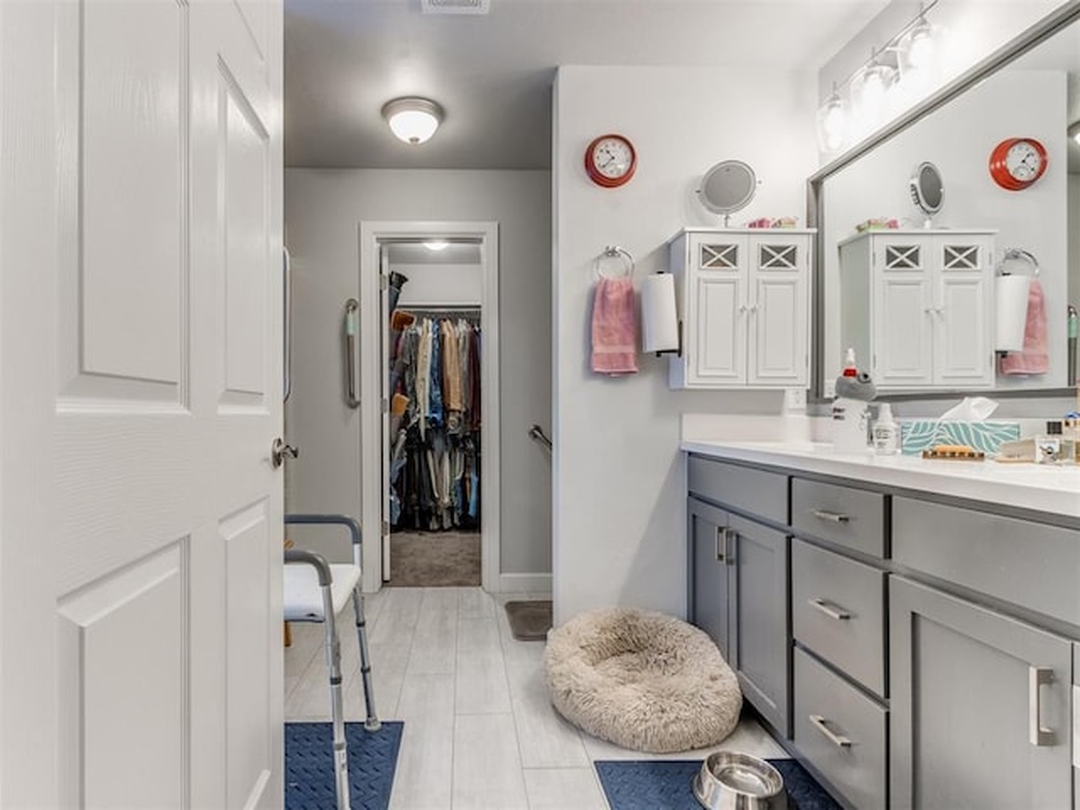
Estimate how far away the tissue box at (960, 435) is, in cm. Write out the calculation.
Opposite edges: (900, 436), (1020, 436)
True span ≈ 32.4 cm
Span in the image = 1020 − 900 = 120 px
Focal length ≈ 590 px
Distance from the camera = focal length × true span ÷ span in the image = 590 × 32.4 ÷ 120 = 159.3 cm
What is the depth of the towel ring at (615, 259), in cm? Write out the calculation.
Opposite edges: (595, 262), (635, 262)
True span ≈ 16.4 cm
Span in the image = 635 − 595 = 40 px
Distance from the camera = focal length × true span ÷ span in the image = 590 × 16.4 ÷ 40 = 241.9 cm
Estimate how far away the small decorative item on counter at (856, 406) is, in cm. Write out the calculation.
Opposite edges: (853, 349), (841, 448)
True span ≈ 30.3 cm
Span in the image = √((853 − 841)² + (448 − 349)²) = 100 px
Distance from the camera = focal length × true span ÷ span in the image = 590 × 30.3 ÷ 100 = 178.8 cm
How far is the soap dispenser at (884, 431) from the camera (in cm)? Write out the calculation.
Opposite edges: (886, 402), (885, 454)
True span ≈ 14.7 cm
Span in the image = √((886 − 885)² + (454 − 402)²) = 52 px
Distance from the camera = focal length × true span ÷ span in the image = 590 × 14.7 ÷ 52 = 166.8 cm
